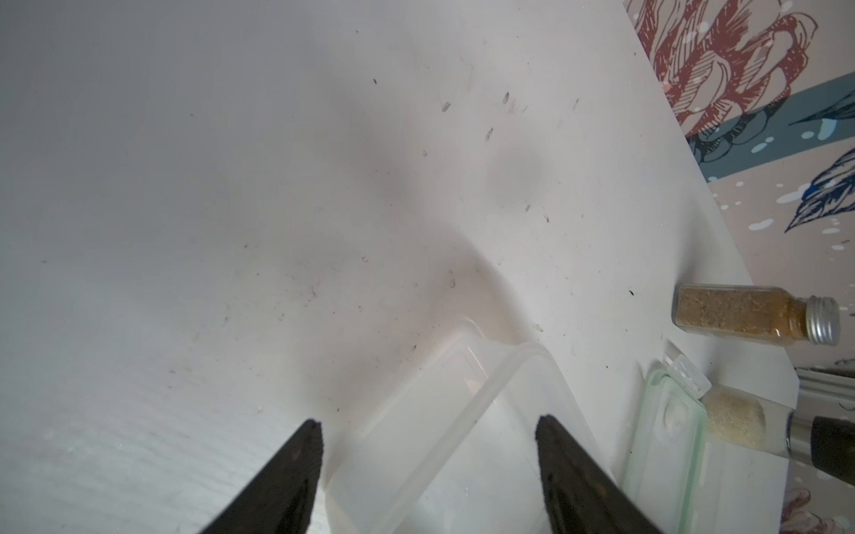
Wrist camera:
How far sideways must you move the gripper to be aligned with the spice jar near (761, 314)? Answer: right by 13.3 in
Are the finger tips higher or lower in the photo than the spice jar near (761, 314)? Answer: lower
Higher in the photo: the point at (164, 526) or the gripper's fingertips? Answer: the gripper's fingertips
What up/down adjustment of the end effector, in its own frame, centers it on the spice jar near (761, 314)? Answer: down by 3.6 in
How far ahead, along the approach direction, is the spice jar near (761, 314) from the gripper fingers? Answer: 7.2 in
